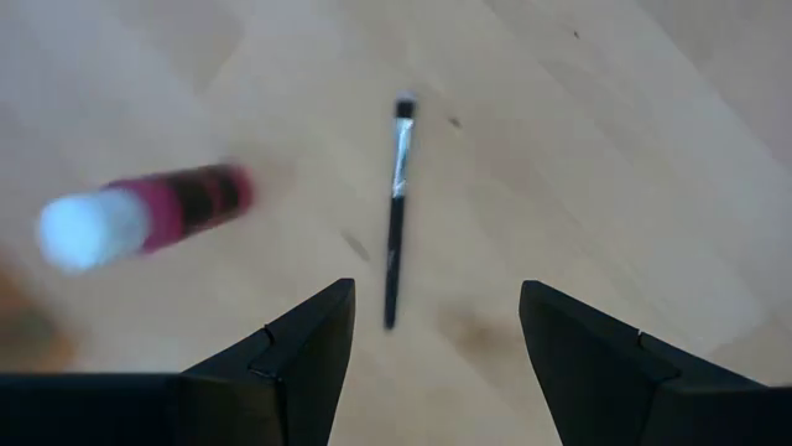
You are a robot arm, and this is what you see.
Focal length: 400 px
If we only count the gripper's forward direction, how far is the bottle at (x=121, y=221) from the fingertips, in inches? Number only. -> 1.8
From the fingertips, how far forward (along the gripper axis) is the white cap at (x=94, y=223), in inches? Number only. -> 1.5
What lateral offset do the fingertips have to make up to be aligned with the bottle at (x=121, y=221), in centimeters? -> left by 11.5
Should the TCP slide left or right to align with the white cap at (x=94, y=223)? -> left
